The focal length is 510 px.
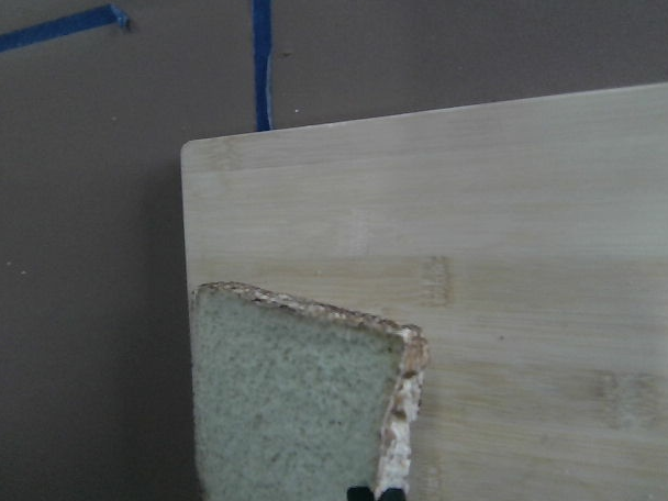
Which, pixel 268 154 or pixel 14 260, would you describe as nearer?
pixel 268 154

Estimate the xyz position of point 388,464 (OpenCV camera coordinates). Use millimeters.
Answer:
(16, 62, 148)

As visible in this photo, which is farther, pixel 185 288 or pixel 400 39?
pixel 185 288

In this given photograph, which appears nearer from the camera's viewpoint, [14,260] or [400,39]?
[400,39]

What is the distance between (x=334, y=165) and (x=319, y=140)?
13 mm

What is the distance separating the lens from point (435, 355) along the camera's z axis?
192 mm

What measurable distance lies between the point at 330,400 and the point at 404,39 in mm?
145

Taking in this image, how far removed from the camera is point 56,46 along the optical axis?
285mm

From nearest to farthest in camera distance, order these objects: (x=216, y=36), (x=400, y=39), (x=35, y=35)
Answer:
(x=400, y=39)
(x=216, y=36)
(x=35, y=35)

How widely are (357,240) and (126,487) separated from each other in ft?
0.66

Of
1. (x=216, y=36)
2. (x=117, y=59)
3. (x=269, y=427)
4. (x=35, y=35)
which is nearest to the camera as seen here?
(x=269, y=427)

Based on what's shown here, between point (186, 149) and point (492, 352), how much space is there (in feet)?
0.52

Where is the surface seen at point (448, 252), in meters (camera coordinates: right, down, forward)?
(0.043, 0.001, 0.189)

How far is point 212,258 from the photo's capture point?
0.23 m

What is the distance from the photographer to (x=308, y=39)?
0.734 ft

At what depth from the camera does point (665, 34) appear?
172 mm

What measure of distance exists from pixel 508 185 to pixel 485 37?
0.06 meters

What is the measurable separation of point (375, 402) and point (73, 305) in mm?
216

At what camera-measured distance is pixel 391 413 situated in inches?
5.82

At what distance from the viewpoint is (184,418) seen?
0.864ft

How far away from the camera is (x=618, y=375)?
0.17 m

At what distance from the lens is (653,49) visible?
17.3 cm

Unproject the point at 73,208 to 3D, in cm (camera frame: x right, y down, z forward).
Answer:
(-14.8, -2.4, 28.7)
